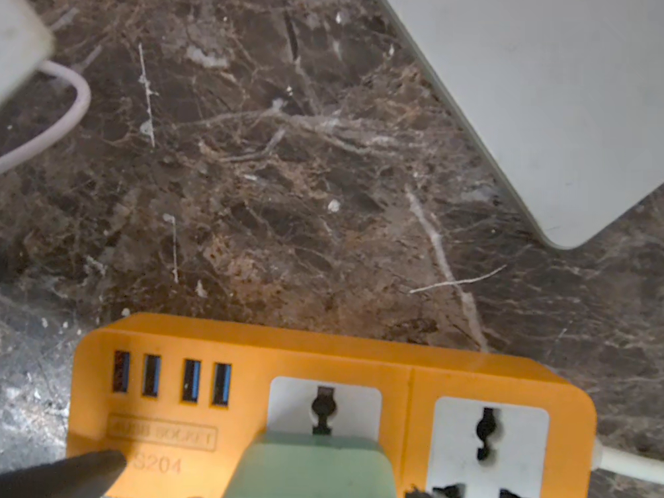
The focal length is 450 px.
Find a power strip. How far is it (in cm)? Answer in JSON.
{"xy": [483, 428], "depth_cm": 13.7}
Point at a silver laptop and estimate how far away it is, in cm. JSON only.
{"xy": [610, 9], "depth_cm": 14.5}
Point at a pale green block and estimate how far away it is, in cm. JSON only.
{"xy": [311, 494], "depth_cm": 9.2}
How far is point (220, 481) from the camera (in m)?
0.14
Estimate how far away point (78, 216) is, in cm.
16.6
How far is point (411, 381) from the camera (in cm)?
13.3
